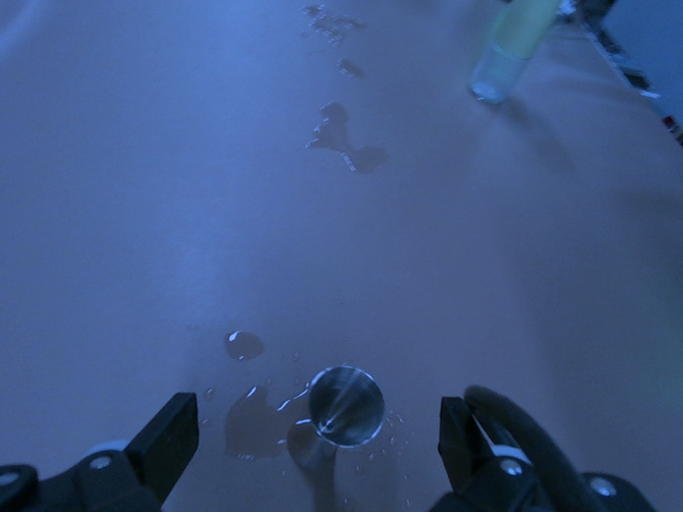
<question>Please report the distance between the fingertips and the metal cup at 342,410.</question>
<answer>107 mm</answer>
